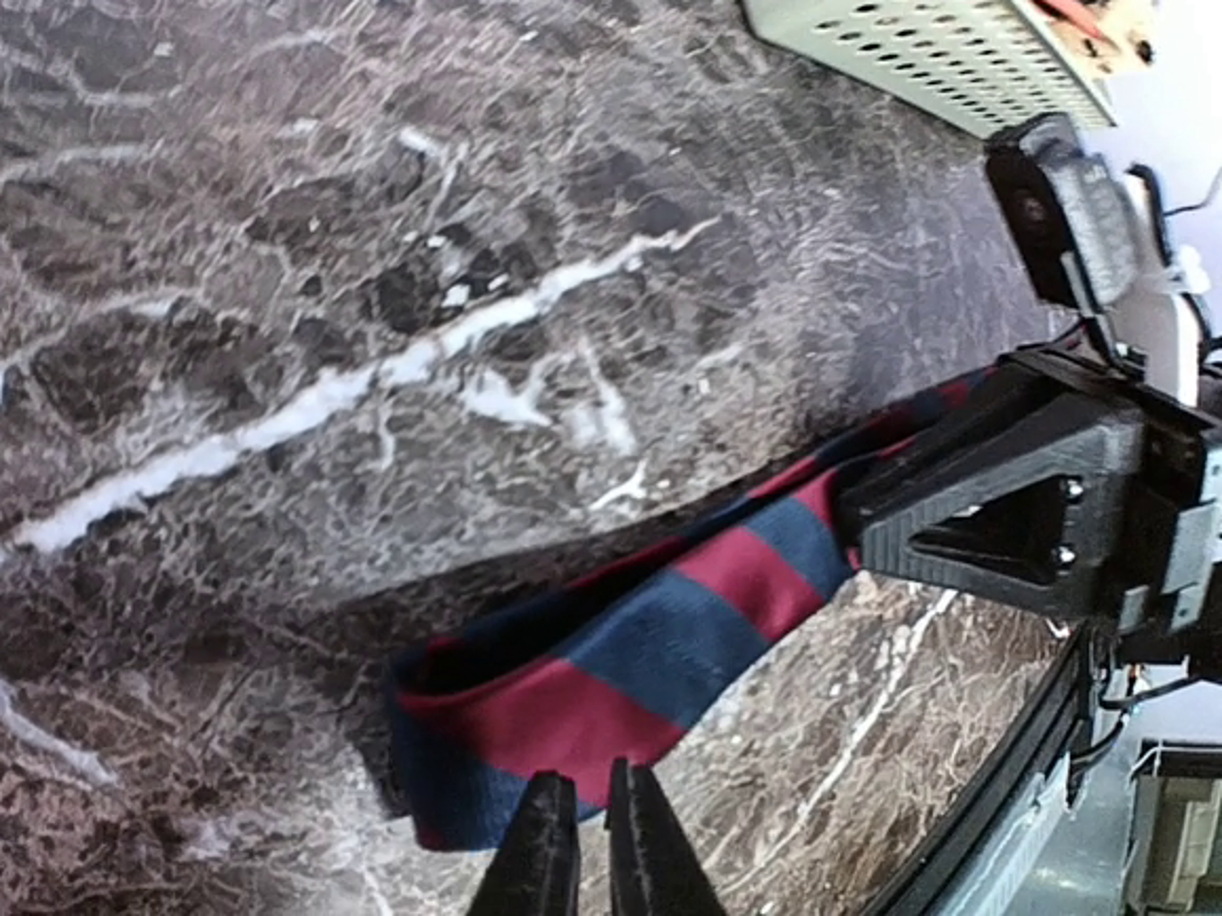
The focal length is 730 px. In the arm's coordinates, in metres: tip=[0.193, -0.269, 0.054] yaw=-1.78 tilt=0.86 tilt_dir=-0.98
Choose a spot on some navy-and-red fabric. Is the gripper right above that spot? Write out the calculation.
Navy-and-red fabric: pixel (598, 672)
Spot straight below the gripper: (498, 754)
Offset right in the picture ≈ 0.022 m
Offset up in the picture ≈ 0.012 m
Picture right, in the arm's axes = (cos(yaw), sin(yaw)) = (cos(-1.78), sin(-1.78)) = (-0.208, -0.978)
Picture up, in the arm's axes = (-sin(yaw), cos(yaw)) = (0.978, -0.208)
Move = offset right × picture right + offset up × picture up = 0.022 × (-0.208, -0.978) + 0.012 × (0.978, -0.208) = (0.007, -0.024) m
Target = tip + move = (0.193, -0.269) + (0.007, -0.024) = (0.200, -0.293) m
Distance to move = √(0.007² + (-0.024)²) = 0.025 m
Lined up (within 0.02 m)? 0.025 ≥ 0.02, so no
